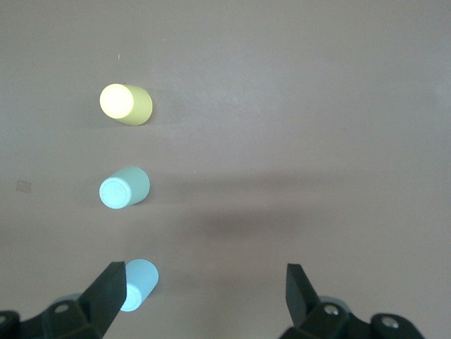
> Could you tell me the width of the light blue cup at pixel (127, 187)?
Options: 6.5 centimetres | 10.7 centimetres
6.5 centimetres
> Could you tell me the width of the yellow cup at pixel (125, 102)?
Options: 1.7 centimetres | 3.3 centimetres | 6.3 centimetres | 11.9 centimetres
6.3 centimetres
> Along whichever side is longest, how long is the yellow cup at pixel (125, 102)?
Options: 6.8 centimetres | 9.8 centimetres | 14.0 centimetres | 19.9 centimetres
9.8 centimetres
